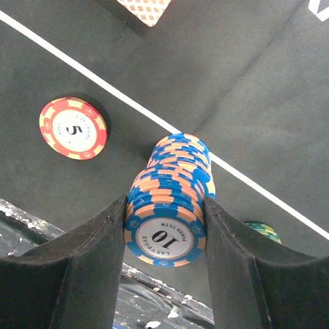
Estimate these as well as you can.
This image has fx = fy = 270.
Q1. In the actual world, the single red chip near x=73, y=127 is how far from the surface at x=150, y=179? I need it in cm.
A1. Approx. 6.7 centimetres.

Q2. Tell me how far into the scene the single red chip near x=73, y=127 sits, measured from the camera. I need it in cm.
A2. Approx. 16.7 centimetres.

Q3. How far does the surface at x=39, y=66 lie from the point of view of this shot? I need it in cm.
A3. Approx. 15.9 centimetres.

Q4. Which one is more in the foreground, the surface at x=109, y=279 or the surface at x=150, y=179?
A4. The surface at x=109, y=279.

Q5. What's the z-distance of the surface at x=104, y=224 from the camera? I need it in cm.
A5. Approx. 10.1 centimetres.

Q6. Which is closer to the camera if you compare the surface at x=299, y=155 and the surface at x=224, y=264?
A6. The surface at x=224, y=264.

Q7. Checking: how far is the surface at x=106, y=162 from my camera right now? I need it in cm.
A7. Approx. 18.9 centimetres.

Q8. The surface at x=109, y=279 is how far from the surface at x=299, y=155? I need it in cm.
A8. Approx. 13.8 centimetres.

